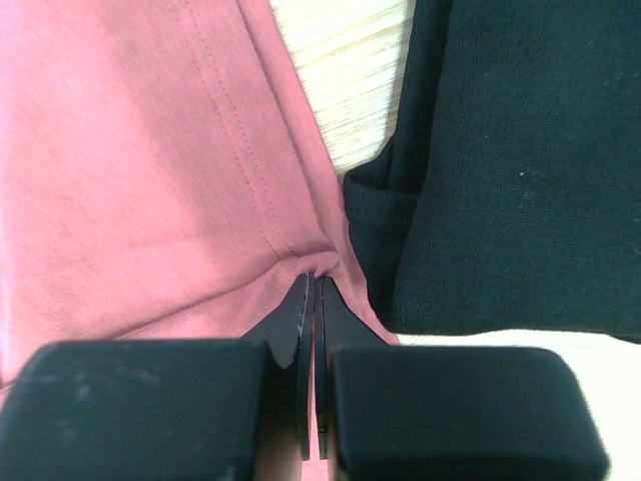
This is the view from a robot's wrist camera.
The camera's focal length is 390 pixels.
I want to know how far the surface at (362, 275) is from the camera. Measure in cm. Roughly 15.9 cm from the viewpoint.
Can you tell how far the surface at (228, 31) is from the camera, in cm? It's roughly 13.7 cm from the lens.
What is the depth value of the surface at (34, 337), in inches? Depth: 6.6 in.
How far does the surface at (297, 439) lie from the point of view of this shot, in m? That's 0.074 m.
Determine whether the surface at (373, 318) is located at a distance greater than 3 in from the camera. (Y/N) Y
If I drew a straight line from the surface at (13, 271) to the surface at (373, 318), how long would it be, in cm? 14.9 cm or so.
